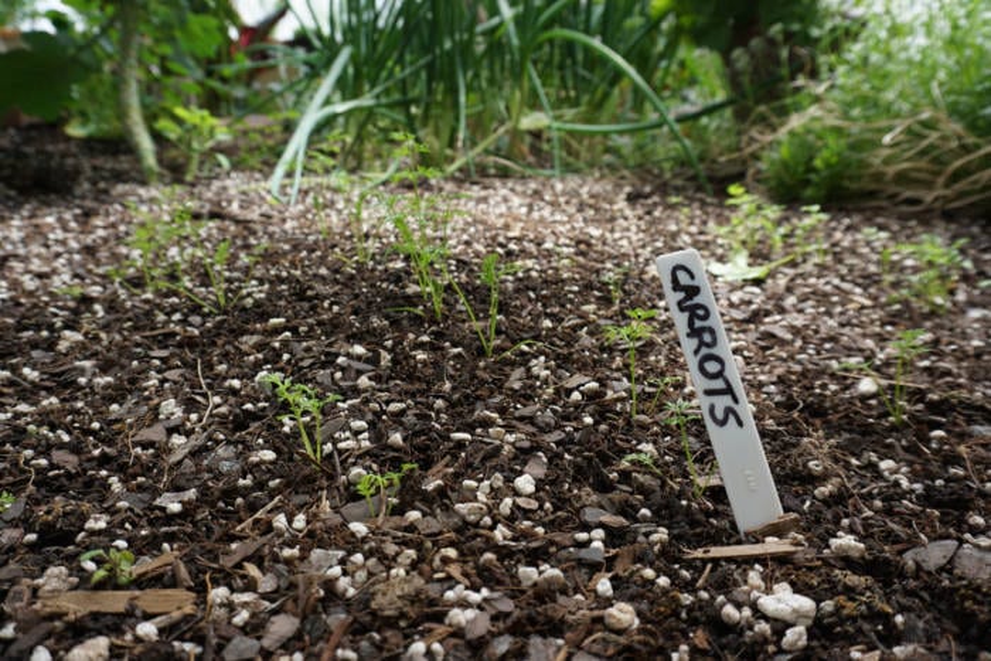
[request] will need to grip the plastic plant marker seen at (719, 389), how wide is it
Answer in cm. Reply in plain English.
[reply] I'd say 1.5 centimetres.
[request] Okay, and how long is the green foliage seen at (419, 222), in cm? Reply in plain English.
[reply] It comes to about 9.0 centimetres.
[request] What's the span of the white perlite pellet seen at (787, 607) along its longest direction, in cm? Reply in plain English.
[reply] Somewhere around 1.8 centimetres.
